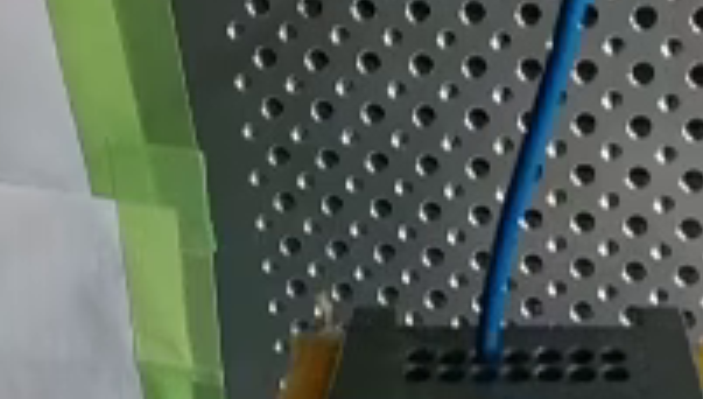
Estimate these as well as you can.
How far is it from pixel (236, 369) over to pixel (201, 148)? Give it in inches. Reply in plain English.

roughly 4.2 inches

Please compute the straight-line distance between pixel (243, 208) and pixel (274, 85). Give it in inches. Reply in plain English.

My estimate is 2.2 inches.

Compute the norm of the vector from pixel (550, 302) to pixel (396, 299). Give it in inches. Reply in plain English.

About 2.5 inches.

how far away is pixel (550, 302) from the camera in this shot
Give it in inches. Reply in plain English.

16.2 inches or so.

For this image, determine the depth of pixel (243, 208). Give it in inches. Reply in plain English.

Somewhere near 17.2 inches.

